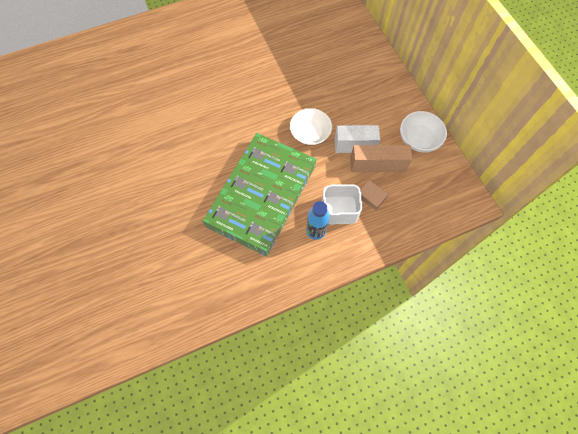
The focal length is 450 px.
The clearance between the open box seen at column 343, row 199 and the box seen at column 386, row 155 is 0.063 metres.
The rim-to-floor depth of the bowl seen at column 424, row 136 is 0.027 metres.
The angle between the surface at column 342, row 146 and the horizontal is 90 degrees.
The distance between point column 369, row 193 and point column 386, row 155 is 0.093 metres.
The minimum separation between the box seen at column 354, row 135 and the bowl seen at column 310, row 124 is 0.011 metres.
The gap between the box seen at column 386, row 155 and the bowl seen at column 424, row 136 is 0.019 metres.
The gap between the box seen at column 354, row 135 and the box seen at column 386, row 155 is 0.014 metres.
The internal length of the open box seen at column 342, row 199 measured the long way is 0.076 metres.
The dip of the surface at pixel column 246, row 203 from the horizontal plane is 0 degrees.
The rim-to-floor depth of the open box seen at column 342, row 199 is 0.056 metres.
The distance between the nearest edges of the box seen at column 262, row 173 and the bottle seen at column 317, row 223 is 0.048 metres.
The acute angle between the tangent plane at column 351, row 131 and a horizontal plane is 0 degrees.
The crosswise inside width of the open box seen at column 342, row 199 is 0.065 metres.
